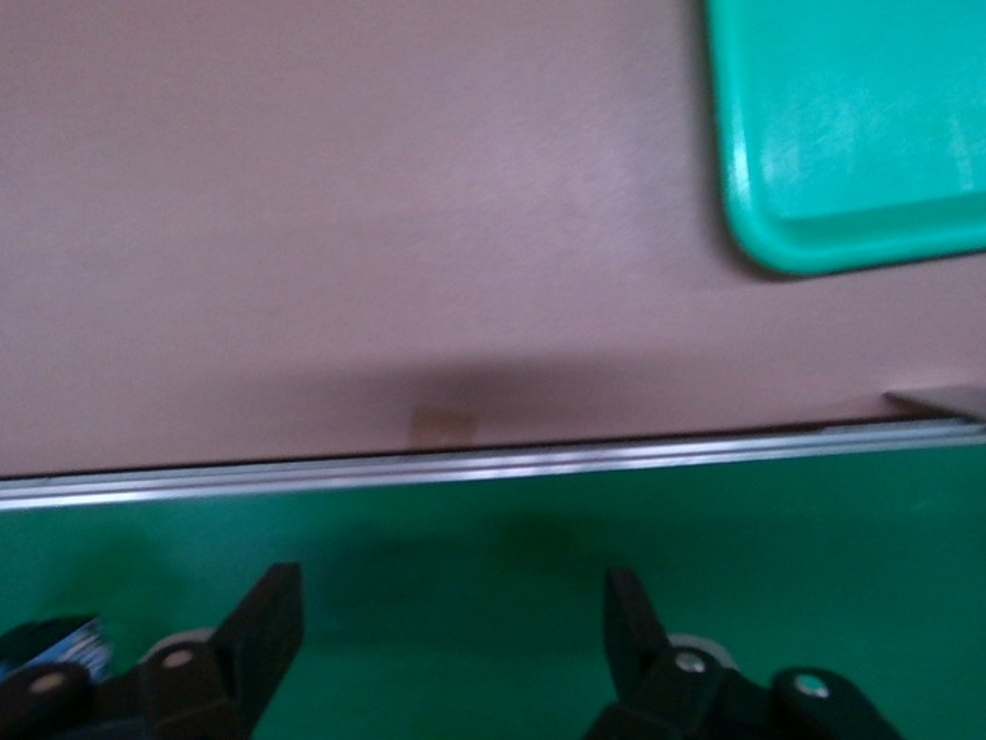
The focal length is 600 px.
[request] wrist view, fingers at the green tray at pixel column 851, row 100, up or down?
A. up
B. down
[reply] A
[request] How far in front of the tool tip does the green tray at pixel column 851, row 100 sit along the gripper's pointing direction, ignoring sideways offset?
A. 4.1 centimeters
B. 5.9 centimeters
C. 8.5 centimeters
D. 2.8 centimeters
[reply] C
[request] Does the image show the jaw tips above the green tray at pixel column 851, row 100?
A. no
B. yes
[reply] A
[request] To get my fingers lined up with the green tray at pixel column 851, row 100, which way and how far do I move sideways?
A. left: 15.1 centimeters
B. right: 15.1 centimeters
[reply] B
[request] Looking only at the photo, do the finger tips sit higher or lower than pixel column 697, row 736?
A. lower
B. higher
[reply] B
